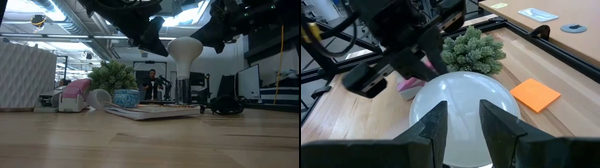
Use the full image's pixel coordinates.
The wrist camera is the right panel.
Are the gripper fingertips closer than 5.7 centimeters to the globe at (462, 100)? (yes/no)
yes
